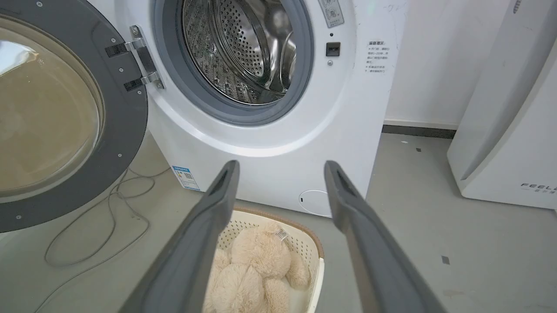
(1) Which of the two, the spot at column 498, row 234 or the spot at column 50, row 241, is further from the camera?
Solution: The spot at column 50, row 241
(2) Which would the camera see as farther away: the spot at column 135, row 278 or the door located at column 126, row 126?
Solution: The spot at column 135, row 278
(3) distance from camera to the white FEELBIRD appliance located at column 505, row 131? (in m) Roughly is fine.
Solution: 0.50 m
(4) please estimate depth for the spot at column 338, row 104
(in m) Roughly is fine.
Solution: 0.40 m
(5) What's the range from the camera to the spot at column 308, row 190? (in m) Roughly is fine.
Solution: 0.57 m
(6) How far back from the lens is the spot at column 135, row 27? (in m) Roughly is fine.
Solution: 0.44 m
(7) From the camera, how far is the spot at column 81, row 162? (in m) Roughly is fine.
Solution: 0.43 m
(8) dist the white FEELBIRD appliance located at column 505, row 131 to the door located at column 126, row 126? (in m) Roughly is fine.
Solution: 0.90 m
